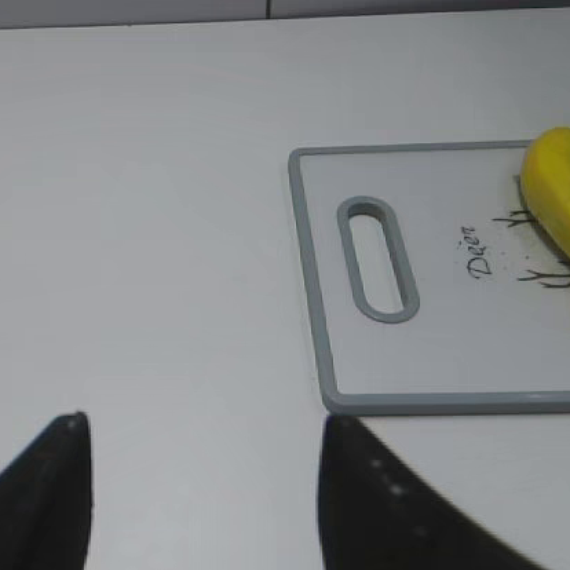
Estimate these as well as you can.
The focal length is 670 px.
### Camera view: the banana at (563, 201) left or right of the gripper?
Right.

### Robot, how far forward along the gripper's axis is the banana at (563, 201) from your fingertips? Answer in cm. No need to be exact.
32 centimetres.

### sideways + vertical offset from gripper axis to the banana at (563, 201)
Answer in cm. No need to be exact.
Right by 23 centimetres, down by 3 centimetres.

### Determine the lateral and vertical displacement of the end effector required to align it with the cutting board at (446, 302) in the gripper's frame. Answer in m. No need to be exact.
Right by 0.15 metres, down by 0.08 metres.

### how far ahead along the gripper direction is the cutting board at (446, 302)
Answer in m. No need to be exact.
0.29 metres.

